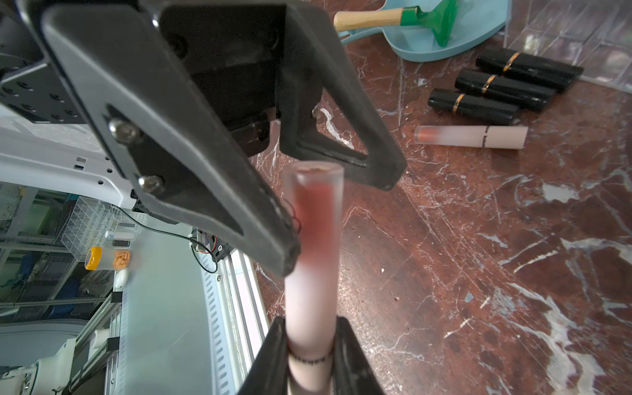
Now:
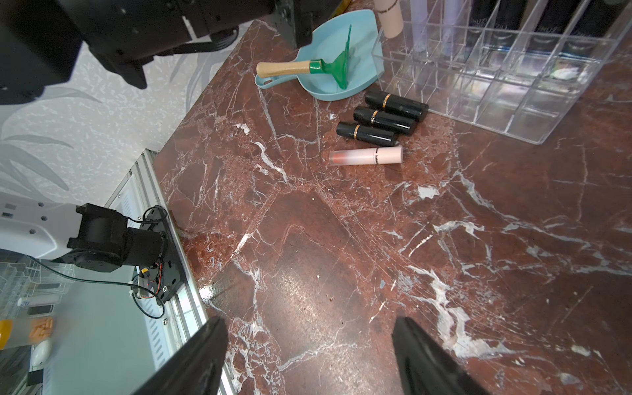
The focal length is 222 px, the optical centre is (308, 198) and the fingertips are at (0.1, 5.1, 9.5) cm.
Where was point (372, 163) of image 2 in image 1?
[474, 146]
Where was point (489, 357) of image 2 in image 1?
out of view
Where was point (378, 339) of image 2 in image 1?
[453, 359]
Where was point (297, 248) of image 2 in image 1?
[360, 233]
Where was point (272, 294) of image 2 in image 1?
[326, 276]
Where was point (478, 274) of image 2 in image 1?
[630, 319]
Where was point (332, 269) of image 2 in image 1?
[401, 265]
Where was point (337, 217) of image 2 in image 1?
[415, 206]
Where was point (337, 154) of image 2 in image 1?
[426, 130]
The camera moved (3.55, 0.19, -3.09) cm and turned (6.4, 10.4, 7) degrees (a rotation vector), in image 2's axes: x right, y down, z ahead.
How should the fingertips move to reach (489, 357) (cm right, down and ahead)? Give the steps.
Same point in image 1: out of view, so can't triangulate
Depth ≈ 18.9 cm
Right of the camera ≈ 15.4 cm
Down from the camera ≈ 12.6 cm
Offset = (right, down, depth) − fingertips = (15.4, 12.6, 18.9) − (0.1, 5.1, 9.5) = (15.3, 7.5, 9.4) cm
Between the fingers? no
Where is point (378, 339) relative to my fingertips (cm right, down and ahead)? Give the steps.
Same point in image 1: (453, 359)
Lens distortion: small
With the camera's turn undone = (453, 359) rotated by (-6.4, -10.4, -7) degrees = (429, 363)
Parallax in x = 429 − 378 = 51 px
Pixels from centre = 429 − 308 = 121 px
Depth = (focal length × move right − pixels from centre × move ahead) ÷ parallax = (222 × 3.55 − 121 × (-3.09)) ÷ 51 = (788.1 − (-373.89)) ÷ 51 = 1161.99 ÷ 51 = 22.8 cm
Right of the camera ≈ 7.1 cm
Down from the camera ≈ 13.5 cm
Offset = (right, down, depth) − fingertips = (7.1, 13.5, 22.8) − (0.1, 5.1, 9.5) = (7.0, 8.4, 13.3) cm
Between the fingers? no
